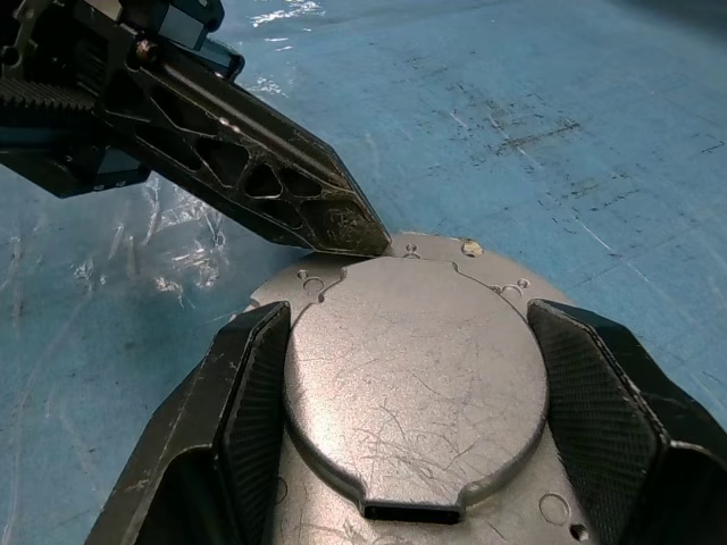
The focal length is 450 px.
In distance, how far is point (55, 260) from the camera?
171mm

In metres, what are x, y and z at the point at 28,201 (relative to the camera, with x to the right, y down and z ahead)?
(-0.144, -0.032, 0.193)

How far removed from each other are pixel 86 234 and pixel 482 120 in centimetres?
19.0

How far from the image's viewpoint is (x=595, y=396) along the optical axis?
74 millimetres

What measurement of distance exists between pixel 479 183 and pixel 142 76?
0.14 metres

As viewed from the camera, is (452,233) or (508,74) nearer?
(452,233)

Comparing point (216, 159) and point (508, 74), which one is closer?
point (216, 159)

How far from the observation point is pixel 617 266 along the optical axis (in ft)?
0.53

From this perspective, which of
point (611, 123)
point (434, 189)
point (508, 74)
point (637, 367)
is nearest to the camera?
point (637, 367)

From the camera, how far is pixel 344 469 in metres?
0.08

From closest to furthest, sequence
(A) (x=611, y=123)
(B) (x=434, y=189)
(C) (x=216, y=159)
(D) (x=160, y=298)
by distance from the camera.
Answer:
1. (C) (x=216, y=159)
2. (D) (x=160, y=298)
3. (B) (x=434, y=189)
4. (A) (x=611, y=123)

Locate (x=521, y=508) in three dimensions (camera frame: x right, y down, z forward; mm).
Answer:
(27, 40, 75)

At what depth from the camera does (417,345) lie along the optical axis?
94 millimetres

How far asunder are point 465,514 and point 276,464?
3.4 cm

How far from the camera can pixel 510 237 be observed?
0.17 m

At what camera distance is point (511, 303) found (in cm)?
10.8

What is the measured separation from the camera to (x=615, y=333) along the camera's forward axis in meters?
0.08

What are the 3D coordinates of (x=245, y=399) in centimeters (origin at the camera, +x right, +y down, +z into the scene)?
(-1.8, 2.0, 7.0)

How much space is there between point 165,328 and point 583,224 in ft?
0.53

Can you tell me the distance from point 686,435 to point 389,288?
0.203 ft

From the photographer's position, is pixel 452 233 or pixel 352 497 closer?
pixel 352 497

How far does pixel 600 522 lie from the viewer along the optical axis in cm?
7.1

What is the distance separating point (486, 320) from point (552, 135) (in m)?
0.16
